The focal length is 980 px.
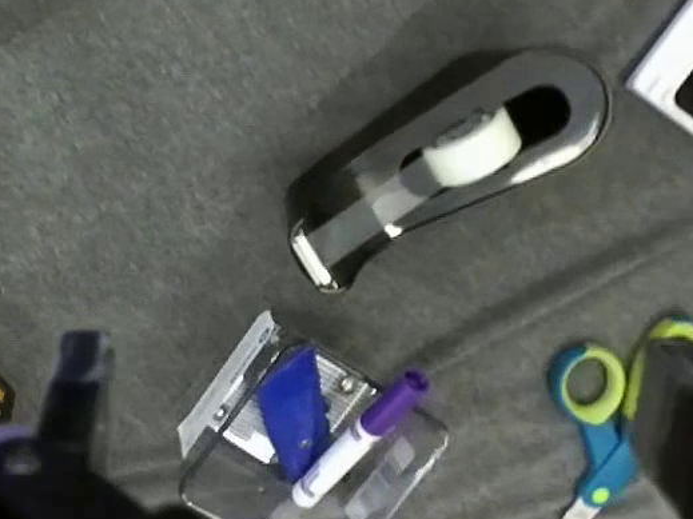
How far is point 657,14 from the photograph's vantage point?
20.96 inches

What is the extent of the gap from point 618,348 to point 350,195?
212mm

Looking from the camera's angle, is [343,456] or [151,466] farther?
[151,466]

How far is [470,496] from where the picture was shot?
596 millimetres

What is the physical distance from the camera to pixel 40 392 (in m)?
0.515

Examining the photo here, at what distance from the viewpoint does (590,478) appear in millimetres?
599

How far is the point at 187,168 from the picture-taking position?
1.632 feet

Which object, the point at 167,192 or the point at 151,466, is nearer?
the point at 167,192

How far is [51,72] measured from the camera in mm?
469

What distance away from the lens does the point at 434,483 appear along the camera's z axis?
587mm

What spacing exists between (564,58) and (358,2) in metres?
0.104

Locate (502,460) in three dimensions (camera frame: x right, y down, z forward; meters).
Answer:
(0.089, 0.118, 0.593)

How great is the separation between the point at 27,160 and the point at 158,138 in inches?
2.64

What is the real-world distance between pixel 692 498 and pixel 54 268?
400mm

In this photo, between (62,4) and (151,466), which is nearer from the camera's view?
(62,4)

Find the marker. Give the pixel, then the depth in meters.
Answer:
(359, 439), 0.483 meters

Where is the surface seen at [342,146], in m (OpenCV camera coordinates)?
(-0.003, -0.058, 0.504)

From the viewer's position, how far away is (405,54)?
1.665 ft
